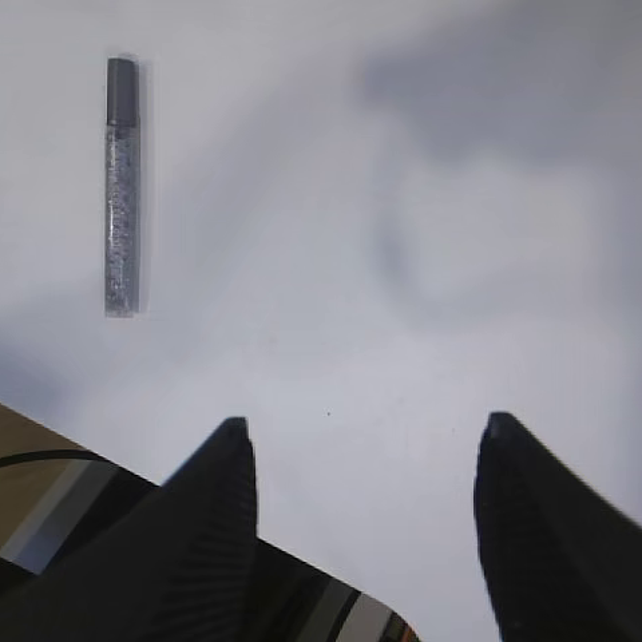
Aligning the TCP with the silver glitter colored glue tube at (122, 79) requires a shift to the left.
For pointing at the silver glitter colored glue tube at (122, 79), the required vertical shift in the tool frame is up.
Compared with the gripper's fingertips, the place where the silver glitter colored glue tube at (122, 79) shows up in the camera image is higher.
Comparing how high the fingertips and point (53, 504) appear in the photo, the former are higher.
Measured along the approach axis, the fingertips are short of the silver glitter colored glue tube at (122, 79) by 9.9 inches.
